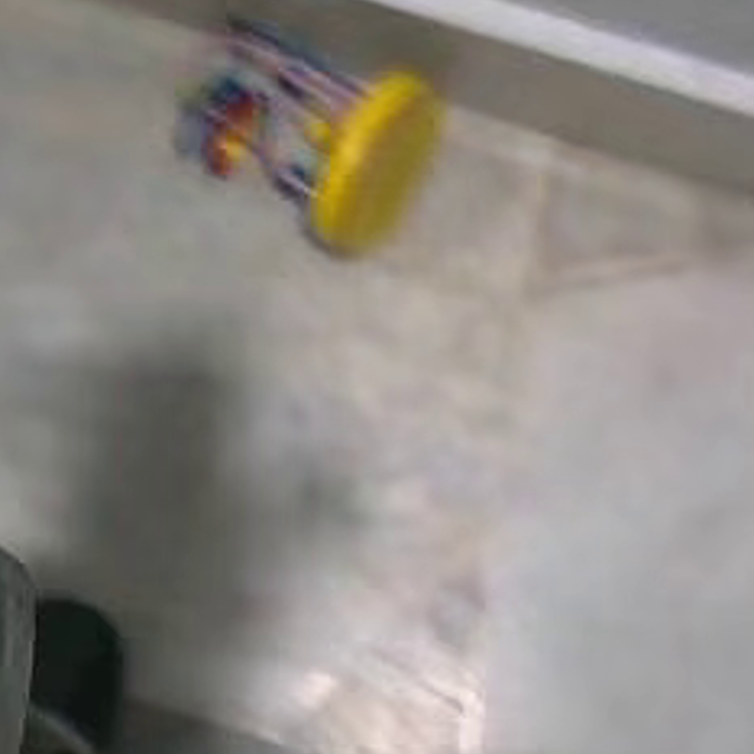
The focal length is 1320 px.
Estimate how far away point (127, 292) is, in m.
0.64
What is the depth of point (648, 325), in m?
0.65
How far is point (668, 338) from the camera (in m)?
0.65
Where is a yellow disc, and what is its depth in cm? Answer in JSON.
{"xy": [377, 163], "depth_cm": 58.0}
